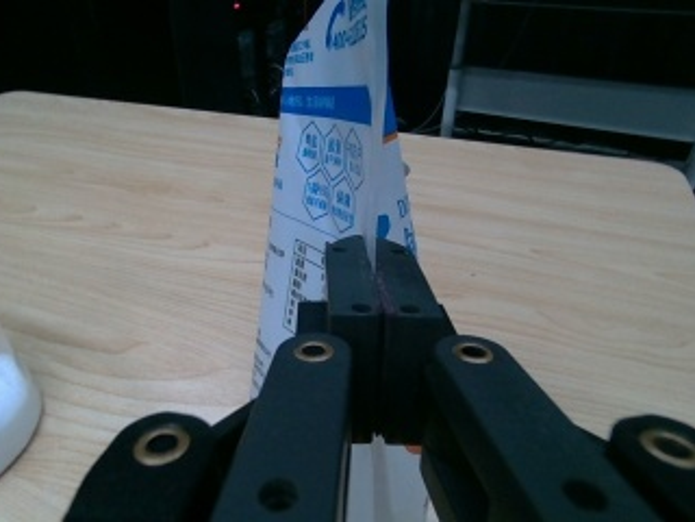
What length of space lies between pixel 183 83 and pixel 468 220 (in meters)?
1.356

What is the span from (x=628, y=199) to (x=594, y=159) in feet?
0.226

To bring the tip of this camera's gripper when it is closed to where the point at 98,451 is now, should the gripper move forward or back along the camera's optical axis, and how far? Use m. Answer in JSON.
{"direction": "forward", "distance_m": 0.097}

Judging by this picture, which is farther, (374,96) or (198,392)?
(198,392)

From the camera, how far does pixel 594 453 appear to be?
0.054m

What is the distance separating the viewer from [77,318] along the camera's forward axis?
10.86 inches

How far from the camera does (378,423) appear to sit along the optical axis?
85 mm

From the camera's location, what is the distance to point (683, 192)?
0.389 m

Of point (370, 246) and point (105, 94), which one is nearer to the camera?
point (370, 246)

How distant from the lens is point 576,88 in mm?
1418

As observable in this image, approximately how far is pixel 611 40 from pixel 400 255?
155.5 centimetres

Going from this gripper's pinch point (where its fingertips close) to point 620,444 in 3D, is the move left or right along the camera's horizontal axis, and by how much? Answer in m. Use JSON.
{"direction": "right", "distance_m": 0.030}

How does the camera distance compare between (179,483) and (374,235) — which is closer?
(179,483)

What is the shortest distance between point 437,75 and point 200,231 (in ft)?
4.970

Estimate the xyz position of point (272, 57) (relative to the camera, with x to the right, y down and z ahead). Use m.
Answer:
(-0.294, -0.789, 1.817)

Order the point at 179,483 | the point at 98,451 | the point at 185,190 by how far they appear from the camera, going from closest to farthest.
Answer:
the point at 179,483 → the point at 98,451 → the point at 185,190

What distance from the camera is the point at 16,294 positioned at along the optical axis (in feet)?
0.963

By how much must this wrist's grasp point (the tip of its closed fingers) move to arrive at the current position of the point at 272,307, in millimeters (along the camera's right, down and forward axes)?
(-28, 9, 42)

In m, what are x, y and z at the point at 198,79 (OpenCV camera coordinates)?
(-0.471, -0.572, 1.462)

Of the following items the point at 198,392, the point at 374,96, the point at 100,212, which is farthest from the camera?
the point at 100,212

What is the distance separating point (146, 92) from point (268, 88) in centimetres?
52.3

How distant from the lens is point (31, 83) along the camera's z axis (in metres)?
1.281

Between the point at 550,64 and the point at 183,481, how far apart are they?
163.1cm

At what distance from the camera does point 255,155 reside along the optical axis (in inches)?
17.75

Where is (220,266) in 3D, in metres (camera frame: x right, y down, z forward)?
(-0.086, 0.004, 0.316)

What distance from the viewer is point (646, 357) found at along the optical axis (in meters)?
0.254

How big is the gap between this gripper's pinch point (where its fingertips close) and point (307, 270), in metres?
0.030
